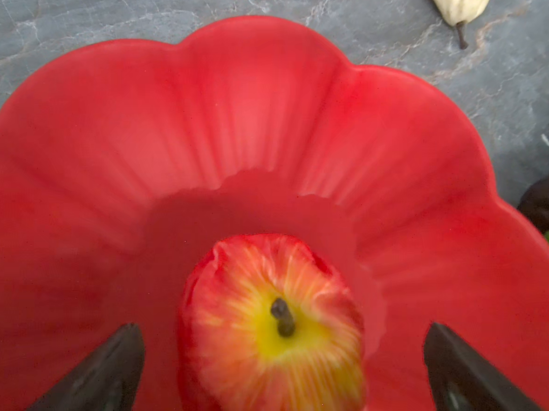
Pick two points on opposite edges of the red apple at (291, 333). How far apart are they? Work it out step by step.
Real span: about 5.6 cm
Edge pixels: (178, 333), (362, 333)
Span in pixels = 362 - 178 = 184 px
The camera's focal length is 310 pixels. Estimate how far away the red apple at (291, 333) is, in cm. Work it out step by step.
Depth = focal length * real span / span in pixels = 310 * 5.6 / 184 = 9.4 cm
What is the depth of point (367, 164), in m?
0.17
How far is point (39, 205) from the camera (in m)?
0.13
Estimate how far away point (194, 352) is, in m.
0.09
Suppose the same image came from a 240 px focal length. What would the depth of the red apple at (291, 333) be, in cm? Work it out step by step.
Depth = focal length * real span / span in pixels = 240 * 5.6 / 184 = 7.3 cm
